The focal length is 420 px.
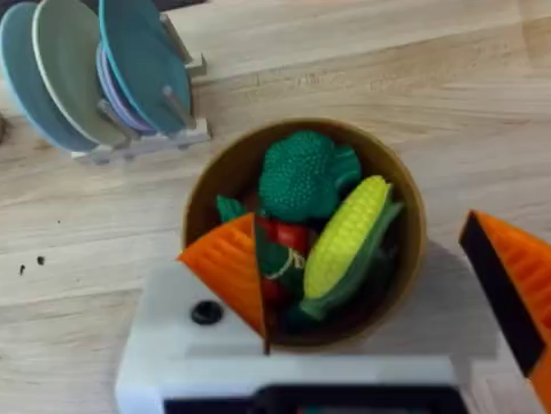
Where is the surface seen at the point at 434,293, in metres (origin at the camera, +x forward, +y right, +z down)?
(0.312, 0.117, 0.064)

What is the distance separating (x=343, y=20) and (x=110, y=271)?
1.003 feet

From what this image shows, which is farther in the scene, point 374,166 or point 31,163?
point 31,163

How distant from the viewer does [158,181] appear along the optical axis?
0.367 metres

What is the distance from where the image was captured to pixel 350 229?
0.785 ft

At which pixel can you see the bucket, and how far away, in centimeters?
(411, 207), 24.2 centimeters

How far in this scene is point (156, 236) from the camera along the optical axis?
0.353m

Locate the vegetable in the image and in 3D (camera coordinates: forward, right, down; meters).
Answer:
(349, 239), at (0.238, 0.042, 0.019)

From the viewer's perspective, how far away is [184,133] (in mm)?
361

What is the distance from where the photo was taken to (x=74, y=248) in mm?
360

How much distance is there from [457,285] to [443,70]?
0.180 metres

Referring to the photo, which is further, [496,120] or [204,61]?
[204,61]

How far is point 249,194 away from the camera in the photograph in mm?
312

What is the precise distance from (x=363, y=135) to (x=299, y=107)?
0.437 feet

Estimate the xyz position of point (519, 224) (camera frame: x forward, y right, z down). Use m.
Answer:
(0.317, 0.181, 0.013)

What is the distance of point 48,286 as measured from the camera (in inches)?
13.88

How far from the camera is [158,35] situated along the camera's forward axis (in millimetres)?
335

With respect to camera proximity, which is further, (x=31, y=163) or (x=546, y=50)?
(x=31, y=163)

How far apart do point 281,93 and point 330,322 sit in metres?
0.203
